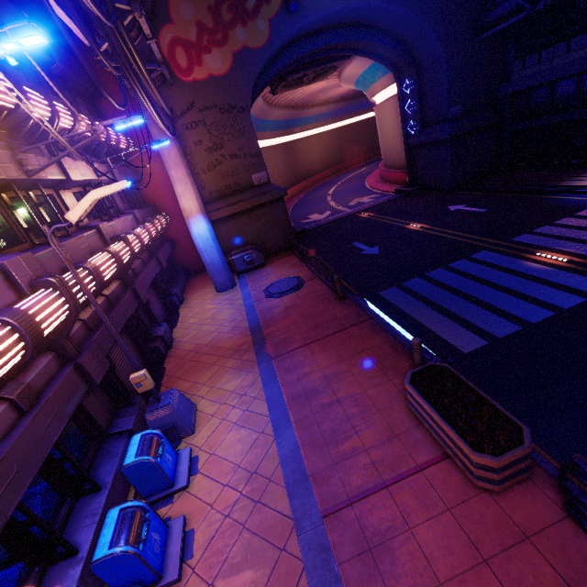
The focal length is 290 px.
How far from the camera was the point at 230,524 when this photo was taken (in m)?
5.48

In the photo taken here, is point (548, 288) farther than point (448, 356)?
Yes

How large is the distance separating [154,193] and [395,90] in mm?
22413

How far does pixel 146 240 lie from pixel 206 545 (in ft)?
39.2

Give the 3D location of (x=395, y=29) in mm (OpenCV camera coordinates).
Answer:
(6707, -17295, 19250)

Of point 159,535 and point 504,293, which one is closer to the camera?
point 159,535

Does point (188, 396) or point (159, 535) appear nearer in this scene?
point (159, 535)

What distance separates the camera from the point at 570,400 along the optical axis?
5840mm

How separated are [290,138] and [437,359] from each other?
1891 inches

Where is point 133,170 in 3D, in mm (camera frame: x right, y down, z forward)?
(-9790, -7546, 17953)

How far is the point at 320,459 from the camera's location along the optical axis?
239 inches

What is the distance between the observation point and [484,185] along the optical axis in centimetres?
1997

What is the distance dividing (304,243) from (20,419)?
1793 cm

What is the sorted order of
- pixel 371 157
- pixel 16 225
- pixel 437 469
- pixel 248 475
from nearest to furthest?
pixel 437 469, pixel 248 475, pixel 16 225, pixel 371 157

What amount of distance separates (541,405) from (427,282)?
239 inches

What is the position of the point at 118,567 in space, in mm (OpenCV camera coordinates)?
(-2714, 4252, 4559)

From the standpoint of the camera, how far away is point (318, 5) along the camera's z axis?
16.3 m

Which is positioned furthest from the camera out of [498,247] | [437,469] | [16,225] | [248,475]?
[498,247]

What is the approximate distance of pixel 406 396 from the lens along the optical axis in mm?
6824

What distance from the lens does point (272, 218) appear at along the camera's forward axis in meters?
19.4

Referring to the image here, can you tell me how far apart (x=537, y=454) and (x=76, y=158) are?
1628cm

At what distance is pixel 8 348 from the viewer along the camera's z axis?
14.8ft

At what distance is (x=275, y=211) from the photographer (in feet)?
63.1
